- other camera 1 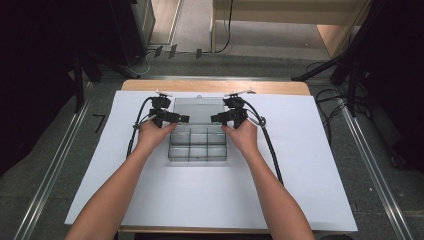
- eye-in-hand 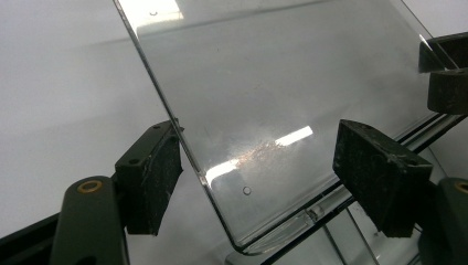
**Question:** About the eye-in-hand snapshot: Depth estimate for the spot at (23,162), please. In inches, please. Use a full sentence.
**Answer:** The spot at (23,162) is at a depth of 4.1 inches.

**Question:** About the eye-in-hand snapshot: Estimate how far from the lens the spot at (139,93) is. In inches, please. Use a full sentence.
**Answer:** Seen from the camera, the spot at (139,93) lies at a depth of 5.1 inches.

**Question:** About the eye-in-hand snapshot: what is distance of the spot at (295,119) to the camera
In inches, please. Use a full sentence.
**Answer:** Along the camera's viewing axis, the spot at (295,119) is 6.0 inches out.

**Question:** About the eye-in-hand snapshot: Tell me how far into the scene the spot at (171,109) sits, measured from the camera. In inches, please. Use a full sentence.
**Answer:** The spot at (171,109) appears at a camera distance of 5.2 inches.

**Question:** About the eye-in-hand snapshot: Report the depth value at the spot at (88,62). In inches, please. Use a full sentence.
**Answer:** Measured from the camera, the spot at (88,62) is 5.0 inches away.

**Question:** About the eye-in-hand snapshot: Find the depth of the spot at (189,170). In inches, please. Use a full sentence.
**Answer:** The camera is separated from the spot at (189,170) by 4.9 inches.

